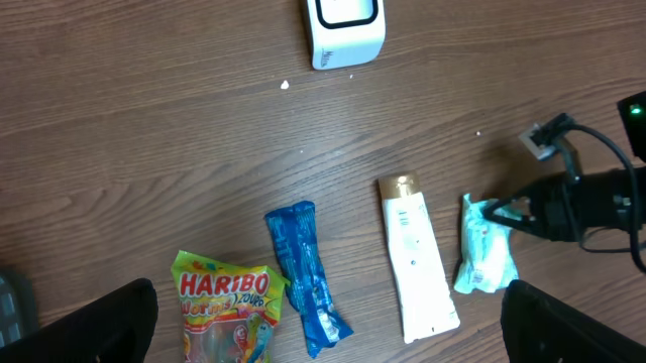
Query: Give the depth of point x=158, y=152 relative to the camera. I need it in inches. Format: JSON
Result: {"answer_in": 15.7}
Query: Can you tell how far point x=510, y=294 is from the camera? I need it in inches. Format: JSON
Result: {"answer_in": 3.4}
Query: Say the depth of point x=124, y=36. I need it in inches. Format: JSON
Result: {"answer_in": 15.9}
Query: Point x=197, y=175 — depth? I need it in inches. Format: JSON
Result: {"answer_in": 15.9}
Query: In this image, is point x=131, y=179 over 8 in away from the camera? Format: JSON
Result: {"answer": true}
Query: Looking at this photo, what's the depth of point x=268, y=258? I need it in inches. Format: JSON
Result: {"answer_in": 16.1}
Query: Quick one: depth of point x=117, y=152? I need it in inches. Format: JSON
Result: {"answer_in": 15.5}
